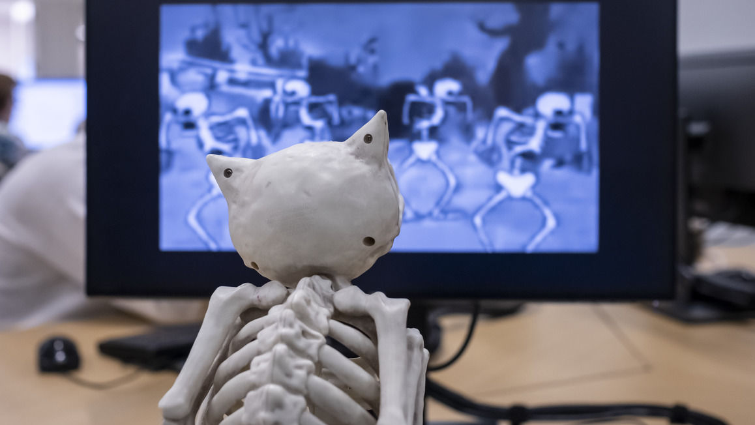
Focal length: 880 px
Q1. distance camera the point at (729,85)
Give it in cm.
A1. 148.0 centimetres

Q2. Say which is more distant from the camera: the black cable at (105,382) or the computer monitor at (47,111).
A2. the computer monitor

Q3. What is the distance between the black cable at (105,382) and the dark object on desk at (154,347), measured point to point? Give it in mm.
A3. 85 millimetres

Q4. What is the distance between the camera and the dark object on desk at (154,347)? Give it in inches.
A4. 51.5 inches

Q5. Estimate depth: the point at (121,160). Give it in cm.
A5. 107.6 centimetres

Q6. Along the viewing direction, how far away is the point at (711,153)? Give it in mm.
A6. 1526 millimetres

